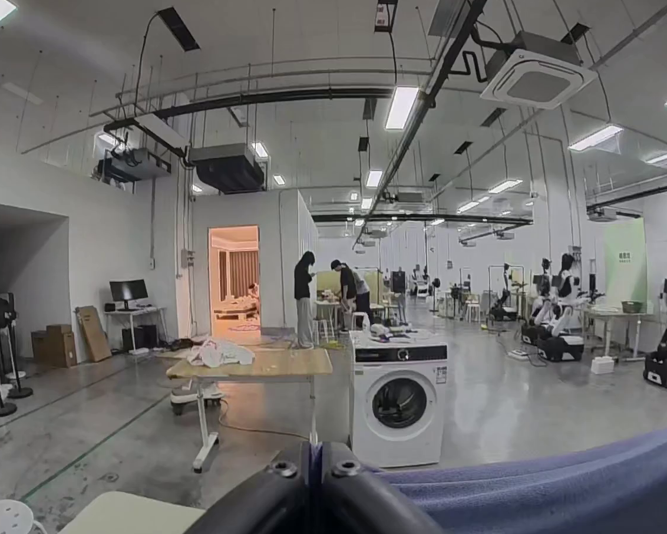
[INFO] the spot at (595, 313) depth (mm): 3991
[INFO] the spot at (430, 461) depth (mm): 1909
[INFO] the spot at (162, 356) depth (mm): 4910
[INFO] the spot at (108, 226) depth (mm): 5132
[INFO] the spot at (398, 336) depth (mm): 2105
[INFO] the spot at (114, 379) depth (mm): 3566
